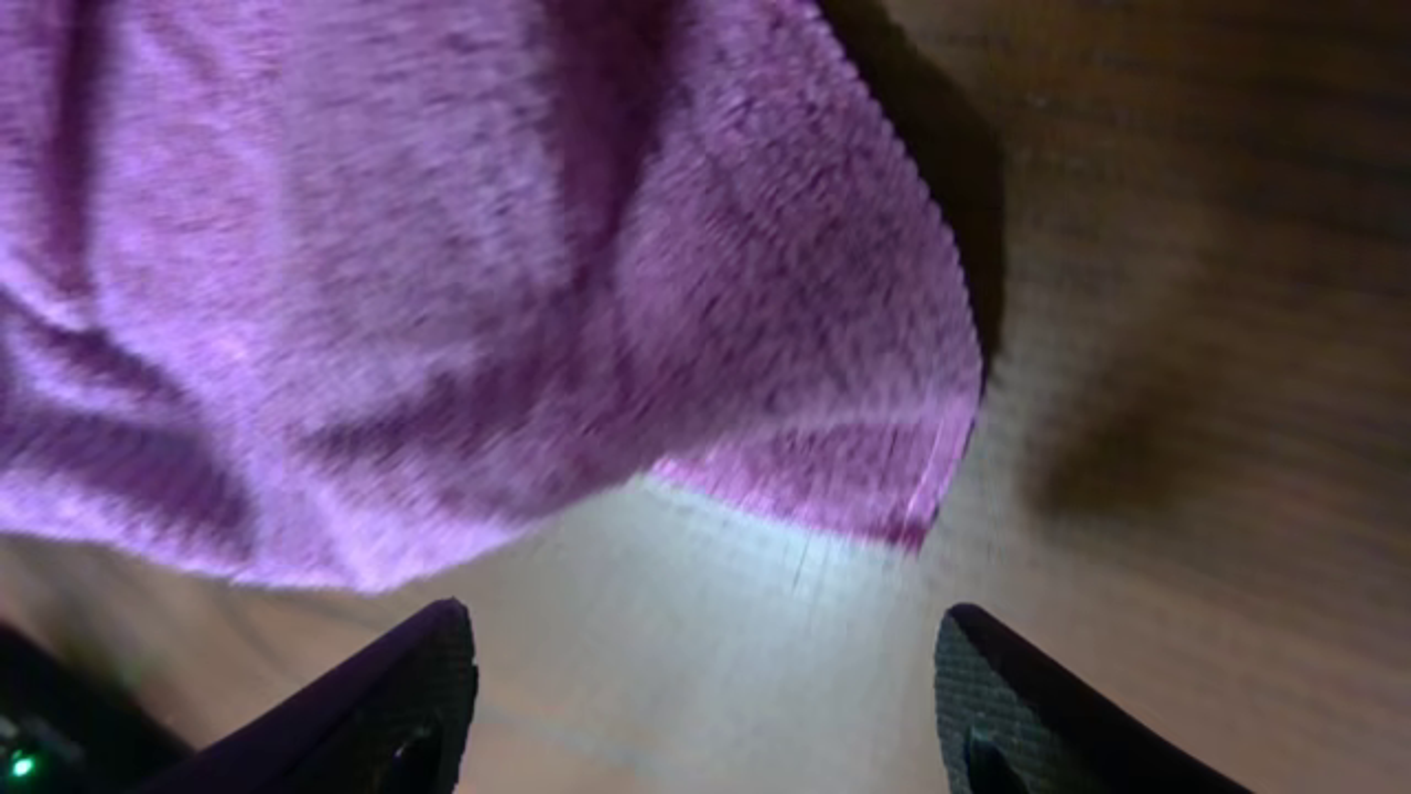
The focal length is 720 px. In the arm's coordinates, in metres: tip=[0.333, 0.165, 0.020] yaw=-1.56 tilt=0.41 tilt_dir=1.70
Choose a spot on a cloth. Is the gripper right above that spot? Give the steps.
Cloth: at (457, 256)
Going straight down, the gripper lands at: (779, 511)
Gap right in the image ~ -0.051 m
Gap up in the image ~ 0.043 m
Image right, in the arm's axes = (cos(yaw), sin(yaw)) = (cos(-1.56), sin(-1.56)) = (0.011, -1.000)
Image up, in the arm's axes = (-sin(yaw), cos(yaw)) = (1.000, 0.011)
Move = gap right * image right + gap up * image up = -0.051 * (0.011, -1.000) + 0.043 * (1.000, 0.011) = (0.042, 0.051) m
Target = tip + move = (0.333, 0.165) + (0.042, 0.051) = (0.375, 0.216) m
Distance to move = sqrt(0.042**2 + 0.051**2) = 0.066 m
Lined up (within 0.02 m)? 0.066 >= 0.02, so no
